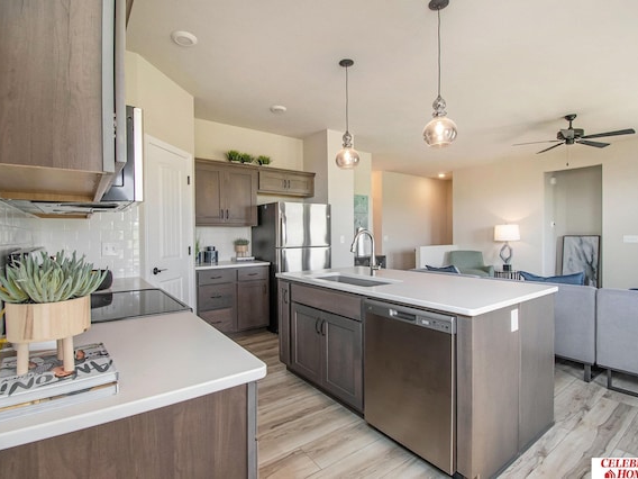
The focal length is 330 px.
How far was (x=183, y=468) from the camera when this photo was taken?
83 centimetres

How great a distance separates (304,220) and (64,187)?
346 cm

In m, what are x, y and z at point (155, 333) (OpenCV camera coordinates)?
(-0.60, 0.34, 1.22)

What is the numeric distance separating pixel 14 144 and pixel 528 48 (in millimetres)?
3400

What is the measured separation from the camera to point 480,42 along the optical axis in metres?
2.64

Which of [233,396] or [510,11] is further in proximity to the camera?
[510,11]

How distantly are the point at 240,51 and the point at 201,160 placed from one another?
161 centimetres

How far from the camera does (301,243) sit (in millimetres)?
4411

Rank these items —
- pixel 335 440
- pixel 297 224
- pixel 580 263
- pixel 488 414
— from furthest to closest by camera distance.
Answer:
1. pixel 580 263
2. pixel 297 224
3. pixel 335 440
4. pixel 488 414

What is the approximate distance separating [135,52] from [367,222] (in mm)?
4606

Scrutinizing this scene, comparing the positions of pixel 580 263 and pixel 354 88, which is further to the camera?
pixel 580 263

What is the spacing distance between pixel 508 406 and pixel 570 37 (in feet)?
8.94

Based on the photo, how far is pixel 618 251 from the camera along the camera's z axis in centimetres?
544

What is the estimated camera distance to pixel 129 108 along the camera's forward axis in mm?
1129

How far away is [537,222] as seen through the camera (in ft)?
20.7

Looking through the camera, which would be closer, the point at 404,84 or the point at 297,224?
the point at 404,84

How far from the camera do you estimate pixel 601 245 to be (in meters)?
5.84

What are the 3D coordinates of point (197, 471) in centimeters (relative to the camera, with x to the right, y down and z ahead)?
(-31, 59, 84)

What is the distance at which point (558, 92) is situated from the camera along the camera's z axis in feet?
11.8

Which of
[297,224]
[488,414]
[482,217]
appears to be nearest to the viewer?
[488,414]

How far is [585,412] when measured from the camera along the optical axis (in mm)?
2352

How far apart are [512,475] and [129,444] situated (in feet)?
6.21

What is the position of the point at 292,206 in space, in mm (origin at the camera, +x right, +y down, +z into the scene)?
(-346, -431, 4323)
